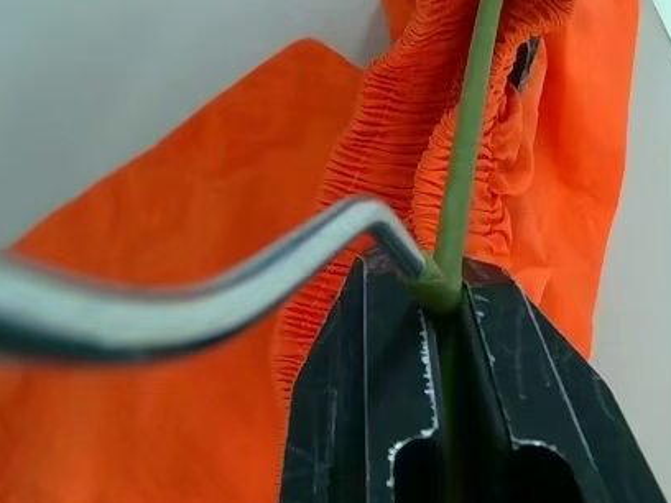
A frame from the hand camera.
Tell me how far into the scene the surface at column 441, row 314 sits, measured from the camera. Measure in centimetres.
about 7 cm
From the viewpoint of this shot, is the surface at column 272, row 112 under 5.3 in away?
no
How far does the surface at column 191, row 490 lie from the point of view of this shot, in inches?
about 10 in
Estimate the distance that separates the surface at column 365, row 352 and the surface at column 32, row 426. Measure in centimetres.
about 23 cm
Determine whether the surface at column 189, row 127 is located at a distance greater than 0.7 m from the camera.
no
